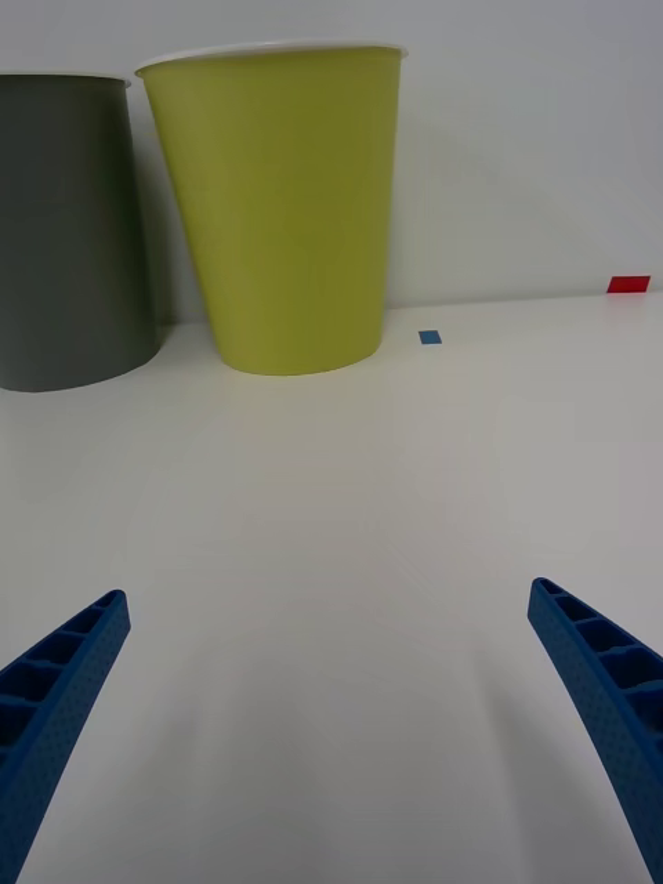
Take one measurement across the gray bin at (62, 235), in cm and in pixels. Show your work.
Actual size: about 23.5 cm
Edges: (80, 76), (80, 386)
Apparent size = 386 - 76 = 310 px
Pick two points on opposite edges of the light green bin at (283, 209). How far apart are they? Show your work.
Actual size: about 22.8 cm
Edges: (270, 48), (276, 374)
Apparent size = sqrt((276 - 270)^2 + (374 - 48)^2) = 326 px
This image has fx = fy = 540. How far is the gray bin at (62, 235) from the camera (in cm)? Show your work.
Distance from the camera = focal length * actual size / apparent size = 540 * 23.5 / 310 = 40.9 cm
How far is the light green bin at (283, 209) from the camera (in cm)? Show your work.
Distance from the camera = focal length * actual size / apparent size = 540 * 22.8 / 326 = 37.8 cm
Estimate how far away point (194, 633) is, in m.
0.229
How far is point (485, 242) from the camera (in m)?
0.582
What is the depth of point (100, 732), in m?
0.192
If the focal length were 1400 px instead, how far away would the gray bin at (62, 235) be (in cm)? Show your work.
Distance from the camera = focal length * actual size / apparent size = 1400 * 23.5 / 310 = 106.1 cm
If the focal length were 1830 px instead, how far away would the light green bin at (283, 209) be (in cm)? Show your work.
Distance from the camera = focal length * actual size / apparent size = 1830 * 22.8 / 326 = 128.0 cm
